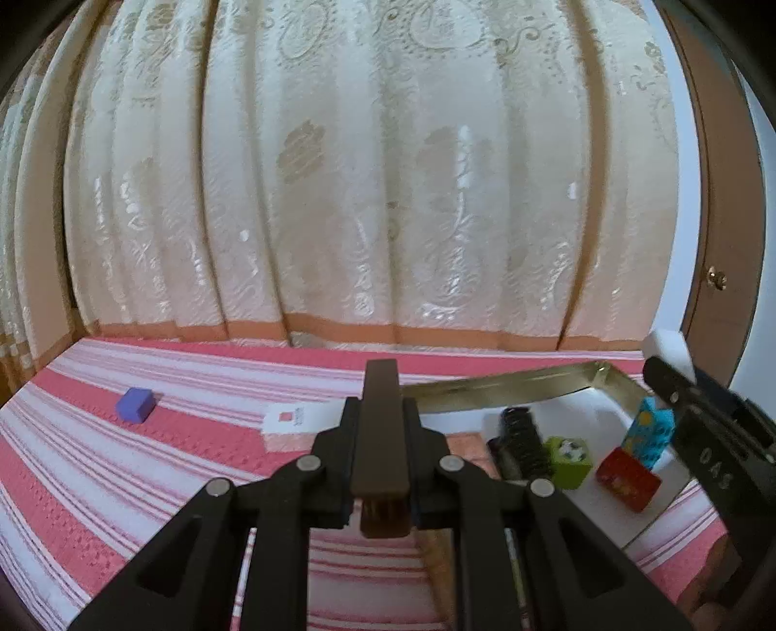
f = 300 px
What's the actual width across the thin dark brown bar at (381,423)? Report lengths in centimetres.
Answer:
1.6 centimetres
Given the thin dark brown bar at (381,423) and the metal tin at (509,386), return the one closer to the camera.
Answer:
The thin dark brown bar
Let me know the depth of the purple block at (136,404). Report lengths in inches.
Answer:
9.0 inches
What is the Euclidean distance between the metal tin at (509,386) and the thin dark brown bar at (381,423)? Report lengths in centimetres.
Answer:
22.6 centimetres
